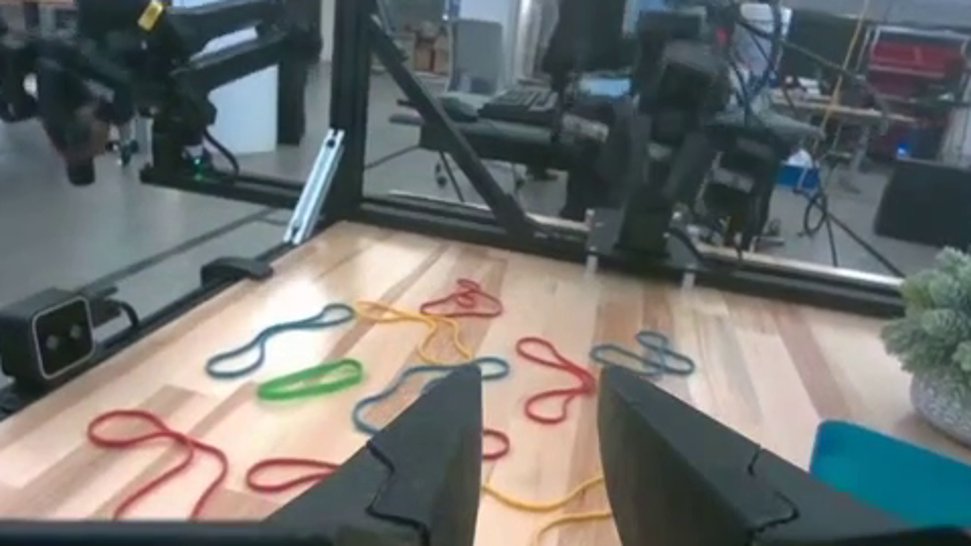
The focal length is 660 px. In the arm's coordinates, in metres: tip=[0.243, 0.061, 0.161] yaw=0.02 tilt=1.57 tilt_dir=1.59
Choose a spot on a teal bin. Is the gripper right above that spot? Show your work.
Teal bin: pixel (929, 488)
Going straight down, the gripper lands: below the image
Gap right in the image ~ 0.259 m
Gap up in the image ~ 0.198 m
Image right, in the arm's axes = (cos(yaw), sin(yaw)) = (cos(0.02), sin(0.02)) = (1.000, 0.020)
Image up, in the arm's axes = (-sin(yaw), cos(yaw)) = (-0.020, 1.000)
Move = gap right * image right + gap up * image up = 0.259 * (1.000, 0.020) + 0.198 * (-0.020, 1.000) = (0.255, 0.203) m
New position = tip + move = (0.243, 0.061) + (0.255, 0.203) = (0.498, 0.264) m
Distance to move = sqrt(0.255**2 + 0.203**2) = 0.326 m
Lined up (within 0.02 m)? 0.326 >= 0.02, so no
